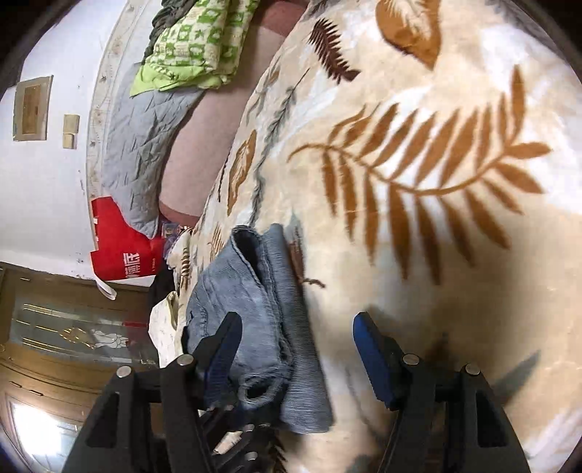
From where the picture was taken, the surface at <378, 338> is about 89 mm away.
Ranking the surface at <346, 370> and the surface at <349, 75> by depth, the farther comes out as the surface at <349, 75>.
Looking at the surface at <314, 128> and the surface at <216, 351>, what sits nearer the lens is the surface at <216, 351>.
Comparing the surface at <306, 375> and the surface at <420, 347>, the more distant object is the surface at <306, 375>.
